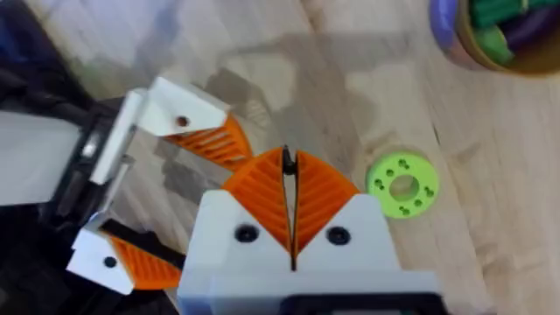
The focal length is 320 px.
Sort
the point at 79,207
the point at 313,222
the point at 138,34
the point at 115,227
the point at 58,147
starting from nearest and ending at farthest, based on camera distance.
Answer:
the point at 313,222 → the point at 58,147 → the point at 79,207 → the point at 115,227 → the point at 138,34

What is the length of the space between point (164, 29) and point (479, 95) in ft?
1.25

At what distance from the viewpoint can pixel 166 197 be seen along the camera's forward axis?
17.28 inches

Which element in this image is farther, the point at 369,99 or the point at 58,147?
the point at 369,99

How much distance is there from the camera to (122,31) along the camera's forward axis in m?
0.37

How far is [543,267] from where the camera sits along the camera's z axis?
456 millimetres

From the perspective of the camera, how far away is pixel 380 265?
12.4 cm

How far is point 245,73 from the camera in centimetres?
38.4

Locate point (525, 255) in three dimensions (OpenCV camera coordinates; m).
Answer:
(0.341, 0.144, 0.451)

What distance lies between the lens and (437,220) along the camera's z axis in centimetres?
43.8

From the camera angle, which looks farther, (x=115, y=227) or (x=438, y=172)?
(x=438, y=172)

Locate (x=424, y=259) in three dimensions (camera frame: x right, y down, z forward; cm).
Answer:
(20.2, 15.3, 45.8)

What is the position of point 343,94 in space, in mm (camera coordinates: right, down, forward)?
(72, -71, 387)

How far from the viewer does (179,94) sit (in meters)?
0.22

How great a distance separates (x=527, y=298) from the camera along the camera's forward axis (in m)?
0.47

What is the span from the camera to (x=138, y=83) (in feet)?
1.28

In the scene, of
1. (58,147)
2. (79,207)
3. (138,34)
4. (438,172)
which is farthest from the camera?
(438,172)

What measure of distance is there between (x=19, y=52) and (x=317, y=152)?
368 millimetres

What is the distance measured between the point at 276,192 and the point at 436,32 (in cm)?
28.7

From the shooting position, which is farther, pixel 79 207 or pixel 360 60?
pixel 360 60

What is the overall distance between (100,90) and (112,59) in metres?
0.04

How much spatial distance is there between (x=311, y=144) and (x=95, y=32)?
0.949 ft

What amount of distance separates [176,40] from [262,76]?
0.354ft
